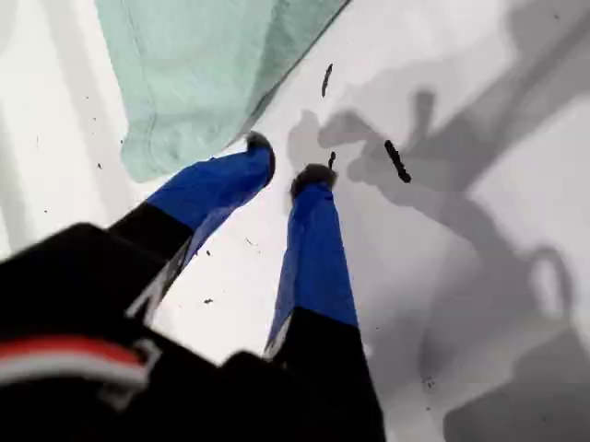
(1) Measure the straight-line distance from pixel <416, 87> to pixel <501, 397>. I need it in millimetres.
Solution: 101 millimetres
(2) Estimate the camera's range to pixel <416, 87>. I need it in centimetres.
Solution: 13.1 centimetres
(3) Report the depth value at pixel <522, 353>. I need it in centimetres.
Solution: 13.7 centimetres
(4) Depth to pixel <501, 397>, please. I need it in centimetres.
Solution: 14.5 centimetres
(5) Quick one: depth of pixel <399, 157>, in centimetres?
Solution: 14.0 centimetres
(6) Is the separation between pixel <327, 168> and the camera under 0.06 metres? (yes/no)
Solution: No
